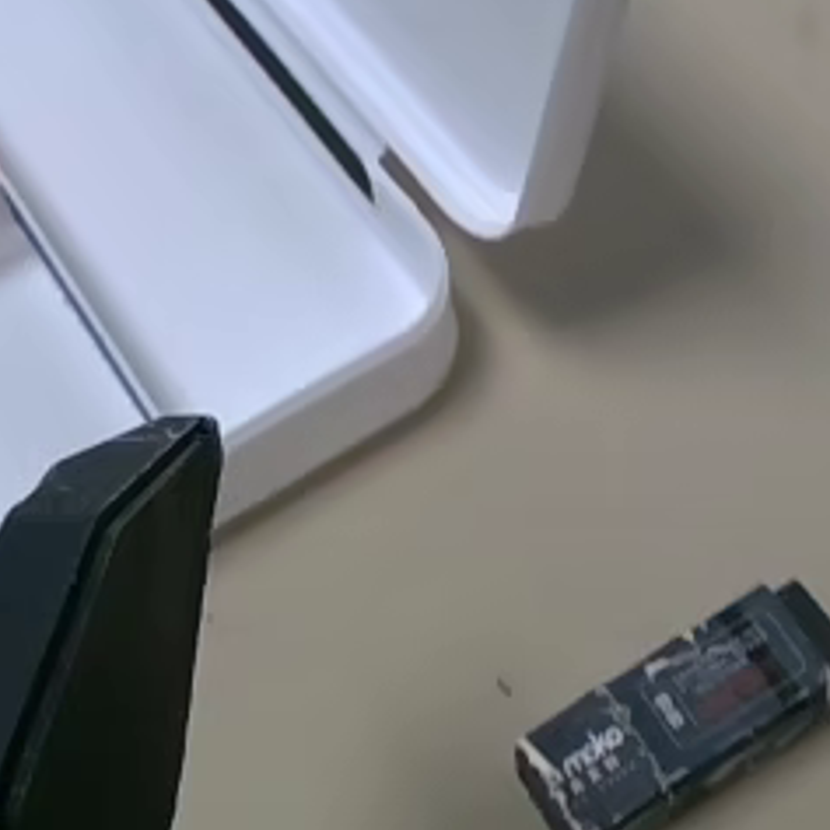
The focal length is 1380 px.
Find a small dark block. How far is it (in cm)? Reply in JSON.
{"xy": [684, 712], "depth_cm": 16.6}
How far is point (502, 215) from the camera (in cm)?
19.3
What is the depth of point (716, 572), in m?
0.188
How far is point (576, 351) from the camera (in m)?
0.206
